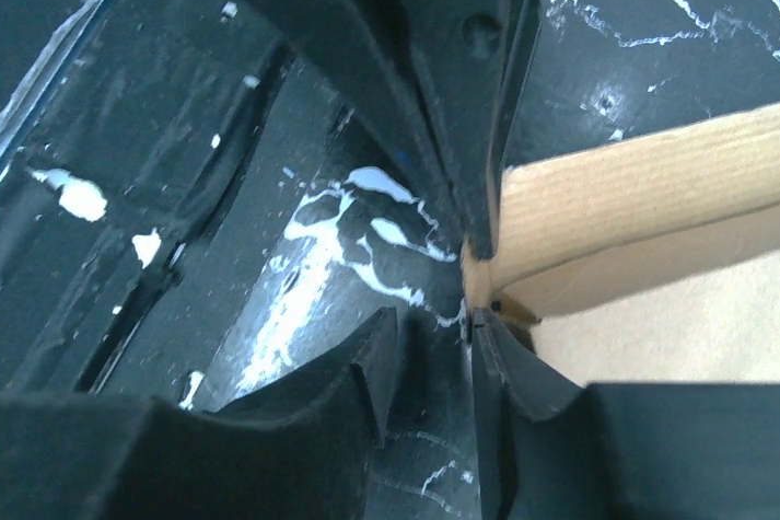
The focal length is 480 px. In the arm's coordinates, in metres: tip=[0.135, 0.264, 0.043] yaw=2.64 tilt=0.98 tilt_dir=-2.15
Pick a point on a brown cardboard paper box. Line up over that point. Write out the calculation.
Brown cardboard paper box: at (708, 257)
Where the gripper would land: (425, 317)
Gap right in the image ≈ 0.082 m
Gap up in the image ≈ 0.017 m
Image right, in the arm's axes = (cos(yaw), sin(yaw)) = (cos(2.64), sin(2.64)) = (-0.877, 0.481)
Image up, in the arm's axes = (-sin(yaw), cos(yaw)) = (-0.481, -0.877)
Move = gap right · image right + gap up · image up = 0.082 · (-0.877, 0.481) + 0.017 · (-0.481, -0.877) = (-0.080, 0.025) m
New position = tip + move = (0.135, 0.264) + (-0.080, 0.025) = (0.055, 0.289) m
Length of the move = √((-0.080)² + 0.025²) = 0.084 m
Lined up to begin with (within 0.02 m)? 0.084 ≥ 0.02, so no
